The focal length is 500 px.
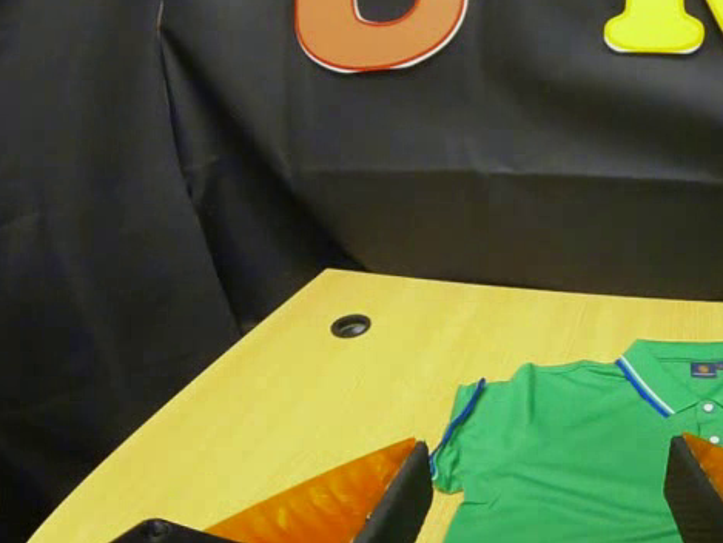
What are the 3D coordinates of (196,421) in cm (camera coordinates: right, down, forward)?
(-19.1, 17.6, 49.3)

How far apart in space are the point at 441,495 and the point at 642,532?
0.159m

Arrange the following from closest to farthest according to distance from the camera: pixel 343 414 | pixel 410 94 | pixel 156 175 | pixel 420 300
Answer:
pixel 343 414 → pixel 410 94 → pixel 420 300 → pixel 156 175

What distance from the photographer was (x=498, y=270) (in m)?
0.636

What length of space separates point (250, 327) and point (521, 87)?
66.2 cm

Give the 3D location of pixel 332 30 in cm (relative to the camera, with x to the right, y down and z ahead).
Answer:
(-6.7, -35.7, 59.8)

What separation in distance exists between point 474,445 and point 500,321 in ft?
0.693

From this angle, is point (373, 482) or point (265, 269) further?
point (265, 269)

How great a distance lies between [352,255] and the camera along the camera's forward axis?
75.3 centimetres

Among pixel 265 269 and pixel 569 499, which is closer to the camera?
pixel 569 499

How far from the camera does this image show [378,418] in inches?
17.44

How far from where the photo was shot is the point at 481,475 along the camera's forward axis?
1.196 feet

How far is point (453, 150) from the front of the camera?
1.909ft

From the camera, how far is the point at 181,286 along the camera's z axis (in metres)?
0.795

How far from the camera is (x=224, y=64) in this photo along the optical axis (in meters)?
0.675

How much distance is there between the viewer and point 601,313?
20.84 inches

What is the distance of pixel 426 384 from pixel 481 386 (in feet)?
0.191

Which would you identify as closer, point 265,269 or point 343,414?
point 343,414

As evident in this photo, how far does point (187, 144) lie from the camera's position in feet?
2.457

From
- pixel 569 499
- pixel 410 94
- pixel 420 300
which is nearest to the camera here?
pixel 569 499

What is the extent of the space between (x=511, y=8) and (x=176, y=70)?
52.7 cm

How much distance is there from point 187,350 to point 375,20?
648mm

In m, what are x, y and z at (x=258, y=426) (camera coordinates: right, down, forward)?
(-0.115, 0.170, 0.470)
